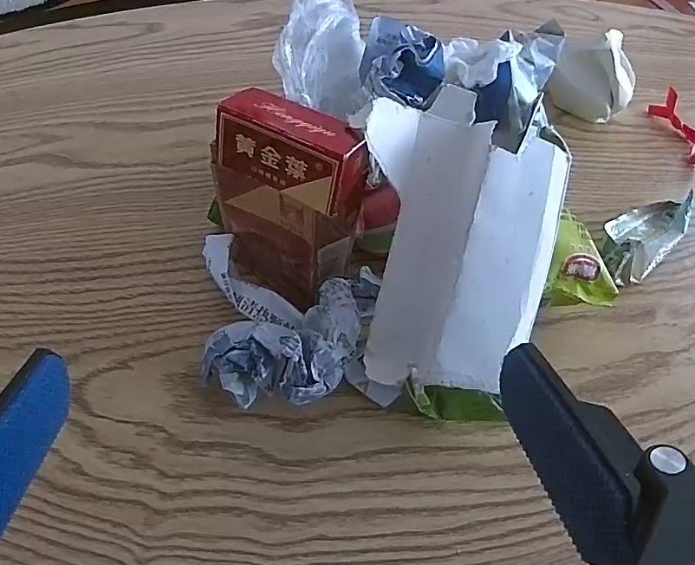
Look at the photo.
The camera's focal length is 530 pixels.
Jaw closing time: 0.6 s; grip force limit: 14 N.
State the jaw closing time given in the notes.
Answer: 0.6 s
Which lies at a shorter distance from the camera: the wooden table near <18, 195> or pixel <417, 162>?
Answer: pixel <417, 162>
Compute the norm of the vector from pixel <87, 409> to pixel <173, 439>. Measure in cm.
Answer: ~4.3 cm
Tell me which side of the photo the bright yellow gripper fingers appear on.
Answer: The gripper fingers are blue and black, not yellow, and they appear on both the left and right sides.
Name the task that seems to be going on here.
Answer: Picking up or sorting trash
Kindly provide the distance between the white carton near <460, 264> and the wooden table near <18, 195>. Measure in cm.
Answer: ~26.3 cm
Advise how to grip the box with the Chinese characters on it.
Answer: Gently by its sides, without crushing it
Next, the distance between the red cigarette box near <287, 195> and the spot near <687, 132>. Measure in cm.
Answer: ~32.8 cm
